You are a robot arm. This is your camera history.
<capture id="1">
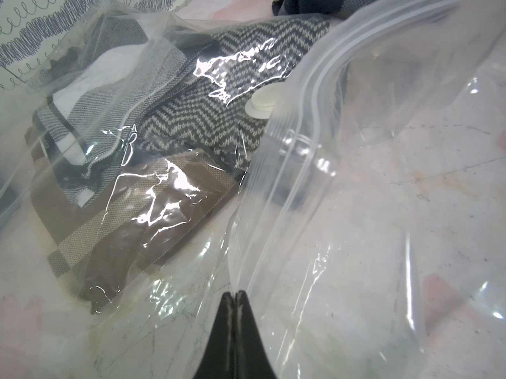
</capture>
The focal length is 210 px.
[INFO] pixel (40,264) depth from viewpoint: 9.9 inches.
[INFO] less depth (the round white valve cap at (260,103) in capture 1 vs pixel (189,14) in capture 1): The round white valve cap at (260,103) in capture 1.
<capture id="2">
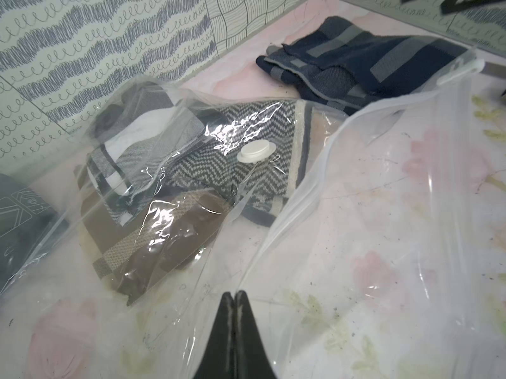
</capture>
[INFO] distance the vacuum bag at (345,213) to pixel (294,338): 6.8 inches.
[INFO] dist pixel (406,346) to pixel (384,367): 1.3 inches.
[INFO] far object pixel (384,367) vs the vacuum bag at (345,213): The vacuum bag at (345,213).
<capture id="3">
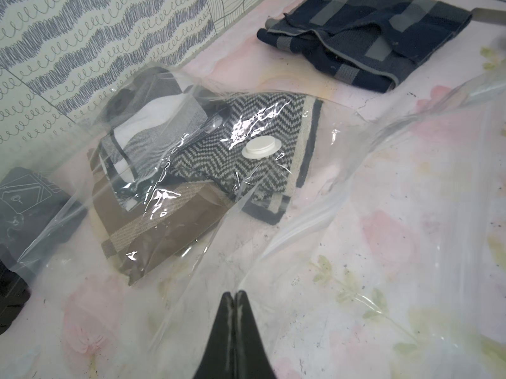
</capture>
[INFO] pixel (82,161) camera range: 17.9 inches.
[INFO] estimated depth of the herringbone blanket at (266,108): 12.8 inches.
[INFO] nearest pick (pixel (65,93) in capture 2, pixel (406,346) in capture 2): Pixel (406,346) in capture 2.
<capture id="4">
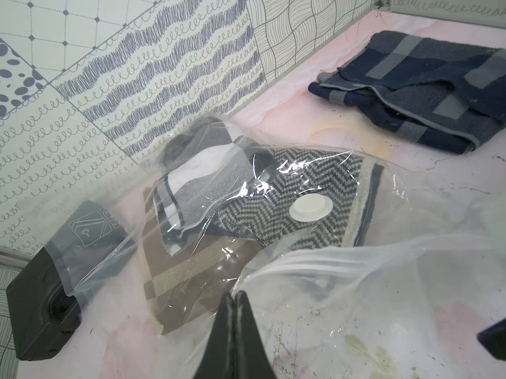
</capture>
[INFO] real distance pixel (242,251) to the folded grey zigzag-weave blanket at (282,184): 4.5 inches.
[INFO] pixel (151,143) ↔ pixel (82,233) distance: 9.7 inches.
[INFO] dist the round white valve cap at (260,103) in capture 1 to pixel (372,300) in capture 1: 7.8 inches.
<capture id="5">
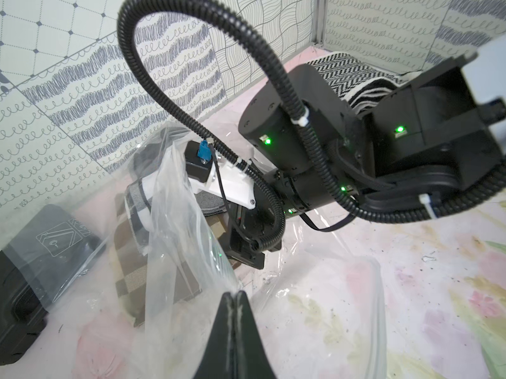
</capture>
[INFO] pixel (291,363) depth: 12.2 inches.
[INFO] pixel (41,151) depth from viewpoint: 17.2 inches.
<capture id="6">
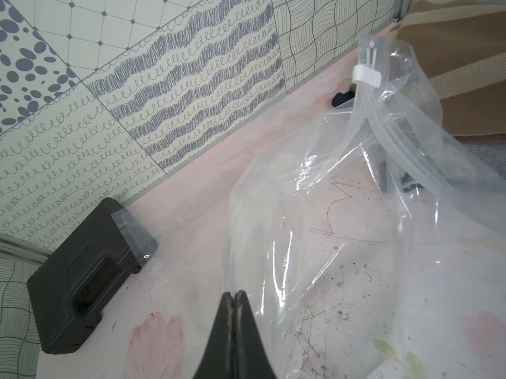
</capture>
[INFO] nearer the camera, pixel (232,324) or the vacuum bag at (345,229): Pixel (232,324).
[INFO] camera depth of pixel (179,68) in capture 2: 20.4 inches.
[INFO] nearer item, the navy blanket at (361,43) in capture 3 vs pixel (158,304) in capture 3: Pixel (158,304) in capture 3.
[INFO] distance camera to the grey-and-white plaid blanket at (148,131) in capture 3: 14.1 inches.
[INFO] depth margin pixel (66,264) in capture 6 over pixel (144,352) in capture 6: 2.3 inches.
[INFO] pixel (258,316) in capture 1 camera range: 7.9 inches.
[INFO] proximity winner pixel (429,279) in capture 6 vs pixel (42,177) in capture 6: Pixel (429,279) in capture 6.
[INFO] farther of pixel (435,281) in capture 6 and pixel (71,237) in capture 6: Pixel (71,237) in capture 6.
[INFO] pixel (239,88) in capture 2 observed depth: 18.8 inches.
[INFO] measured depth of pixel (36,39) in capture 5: 13.4 inches.
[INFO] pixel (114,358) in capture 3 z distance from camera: 11.5 inches.
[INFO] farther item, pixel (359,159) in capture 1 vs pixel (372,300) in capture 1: Pixel (359,159) in capture 1.
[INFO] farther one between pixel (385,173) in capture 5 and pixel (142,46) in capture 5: Pixel (142,46) in capture 5.
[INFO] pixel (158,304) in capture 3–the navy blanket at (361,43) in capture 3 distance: 20.4 inches.
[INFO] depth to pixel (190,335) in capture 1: 8.0 inches.
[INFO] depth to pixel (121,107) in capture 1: 8.7 inches.
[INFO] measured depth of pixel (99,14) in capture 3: 14.8 inches.
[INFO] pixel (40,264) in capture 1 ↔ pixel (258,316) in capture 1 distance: 11.1 inches.
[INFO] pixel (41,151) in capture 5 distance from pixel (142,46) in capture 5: 12.6 inches.
